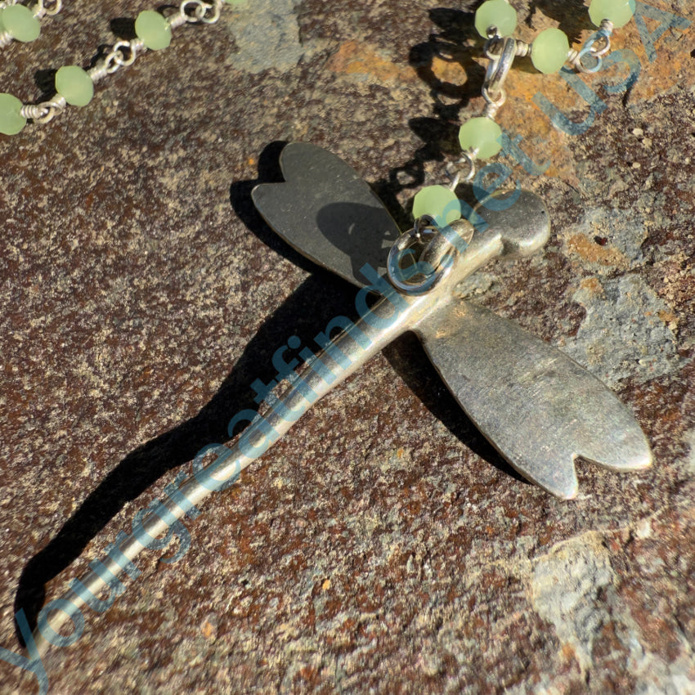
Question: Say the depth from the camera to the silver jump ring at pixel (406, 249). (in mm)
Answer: 85 millimetres.

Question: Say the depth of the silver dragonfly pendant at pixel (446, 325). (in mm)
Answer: 83 millimetres.

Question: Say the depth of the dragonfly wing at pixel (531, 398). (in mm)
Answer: 80 millimetres.

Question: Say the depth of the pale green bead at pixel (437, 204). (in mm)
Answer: 84 millimetres.

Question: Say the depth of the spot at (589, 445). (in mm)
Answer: 78 millimetres.

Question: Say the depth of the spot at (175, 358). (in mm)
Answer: 88 millimetres.

